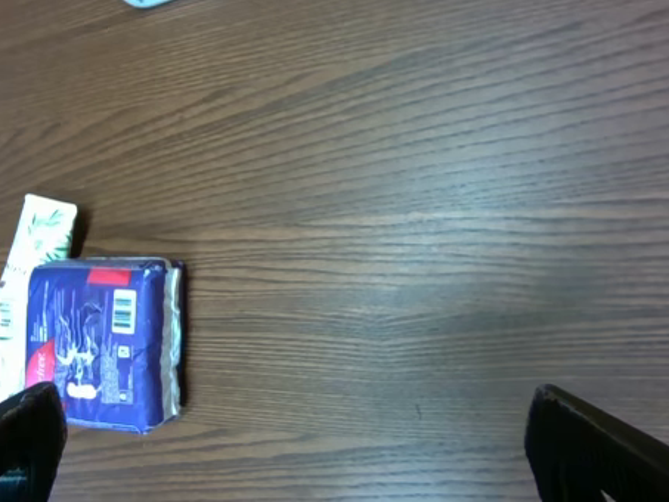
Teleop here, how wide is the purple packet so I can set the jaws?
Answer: Close to 13.1 cm.
